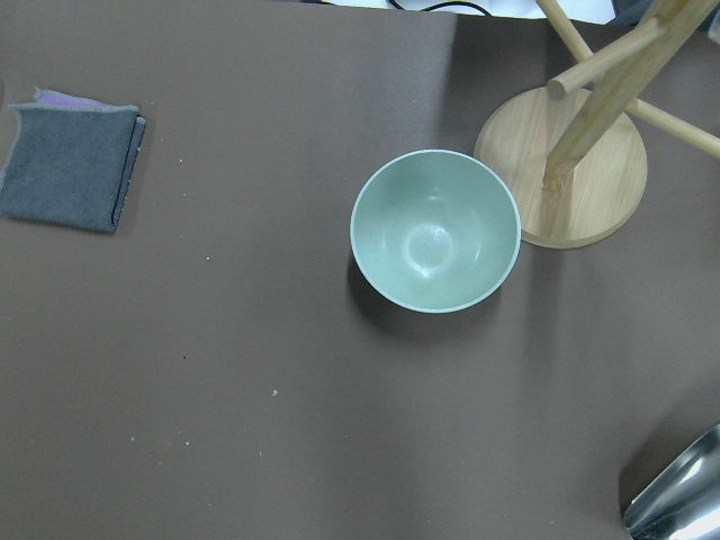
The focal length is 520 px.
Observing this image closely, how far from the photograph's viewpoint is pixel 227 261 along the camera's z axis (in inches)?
18.93

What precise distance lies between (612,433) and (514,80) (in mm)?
325

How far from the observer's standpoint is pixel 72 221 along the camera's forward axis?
0.491 m

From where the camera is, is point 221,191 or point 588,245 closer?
point 588,245

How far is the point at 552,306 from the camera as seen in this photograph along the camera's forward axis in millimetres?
449

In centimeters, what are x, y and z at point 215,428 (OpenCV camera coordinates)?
(-12.8, 14.0, 45.5)

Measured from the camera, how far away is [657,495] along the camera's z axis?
15.68 inches

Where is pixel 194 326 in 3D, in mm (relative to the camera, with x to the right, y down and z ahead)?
(-152, 53, 472)

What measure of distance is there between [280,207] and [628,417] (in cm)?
35.1

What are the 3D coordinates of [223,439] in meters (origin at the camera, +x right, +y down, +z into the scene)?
(-0.120, 0.149, 0.452)

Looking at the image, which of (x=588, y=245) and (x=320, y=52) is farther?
(x=320, y=52)

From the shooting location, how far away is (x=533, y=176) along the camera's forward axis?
0.461m

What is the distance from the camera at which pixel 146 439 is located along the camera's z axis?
458 mm

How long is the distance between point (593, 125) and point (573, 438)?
24.9cm

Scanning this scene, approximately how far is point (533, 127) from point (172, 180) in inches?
13.41

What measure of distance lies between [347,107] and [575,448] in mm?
364

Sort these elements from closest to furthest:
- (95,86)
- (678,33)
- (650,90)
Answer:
1. (678,33)
2. (650,90)
3. (95,86)

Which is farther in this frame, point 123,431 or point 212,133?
point 212,133

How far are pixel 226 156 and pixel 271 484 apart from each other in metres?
0.301

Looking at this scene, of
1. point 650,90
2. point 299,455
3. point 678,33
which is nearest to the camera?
point 678,33

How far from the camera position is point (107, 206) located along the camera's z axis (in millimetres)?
489

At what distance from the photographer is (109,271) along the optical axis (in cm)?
48.9

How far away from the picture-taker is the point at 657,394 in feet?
1.409
